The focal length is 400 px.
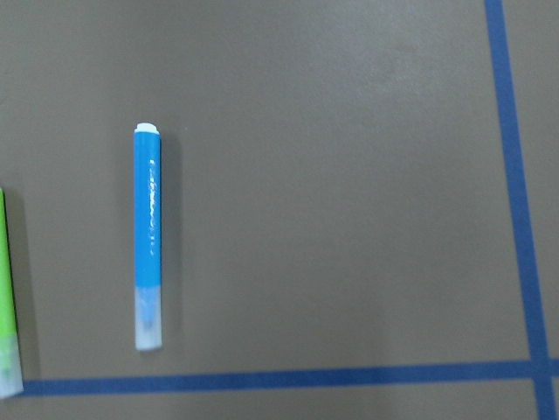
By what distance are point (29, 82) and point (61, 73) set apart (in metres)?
0.023

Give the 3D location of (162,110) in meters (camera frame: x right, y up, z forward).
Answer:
(-0.073, 0.061, 0.250)

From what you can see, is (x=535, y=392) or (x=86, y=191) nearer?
(x=535, y=392)

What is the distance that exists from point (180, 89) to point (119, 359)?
0.167 m

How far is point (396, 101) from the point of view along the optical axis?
9.33 inches

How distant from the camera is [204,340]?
9.26 inches

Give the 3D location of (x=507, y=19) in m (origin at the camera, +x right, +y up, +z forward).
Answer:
(0.133, 0.111, 0.235)

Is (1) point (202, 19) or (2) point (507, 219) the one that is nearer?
(2) point (507, 219)

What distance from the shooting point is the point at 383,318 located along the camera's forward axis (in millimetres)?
227

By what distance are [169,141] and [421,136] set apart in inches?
5.95

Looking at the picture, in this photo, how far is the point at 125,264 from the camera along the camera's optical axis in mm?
244

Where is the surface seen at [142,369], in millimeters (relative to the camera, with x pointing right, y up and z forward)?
(-81, -95, 237)

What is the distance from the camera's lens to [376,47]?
24.1 cm

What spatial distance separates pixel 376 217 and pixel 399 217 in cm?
1.3

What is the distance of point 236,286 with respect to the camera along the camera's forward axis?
23.6cm

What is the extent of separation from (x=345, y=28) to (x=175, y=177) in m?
0.137

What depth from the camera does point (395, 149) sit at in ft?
0.771

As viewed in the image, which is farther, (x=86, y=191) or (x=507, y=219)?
(x=86, y=191)

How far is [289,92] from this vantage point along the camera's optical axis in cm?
24.3

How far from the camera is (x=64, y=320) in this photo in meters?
0.245

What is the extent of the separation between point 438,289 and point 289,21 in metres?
0.181
